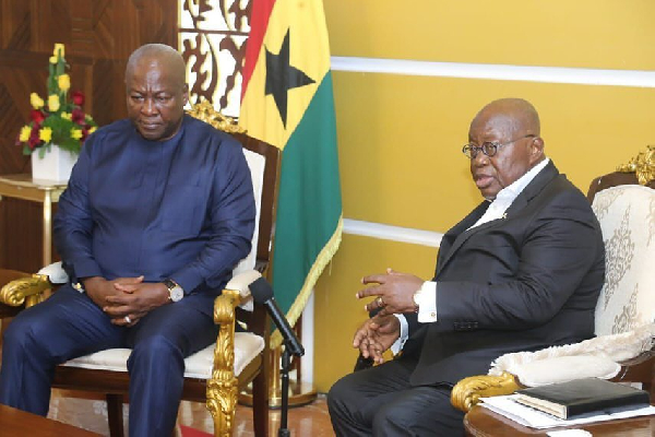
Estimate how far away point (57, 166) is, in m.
5.648
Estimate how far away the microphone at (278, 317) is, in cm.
324.2
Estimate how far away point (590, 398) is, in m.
2.613
